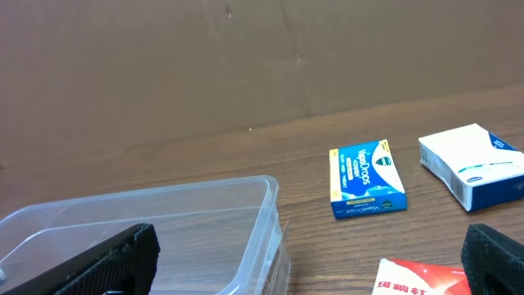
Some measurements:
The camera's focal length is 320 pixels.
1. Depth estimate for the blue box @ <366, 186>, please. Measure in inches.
Measured from the camera, the blue box @ <366, 186> is 14.4 in away.
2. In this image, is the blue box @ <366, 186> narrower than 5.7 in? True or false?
true
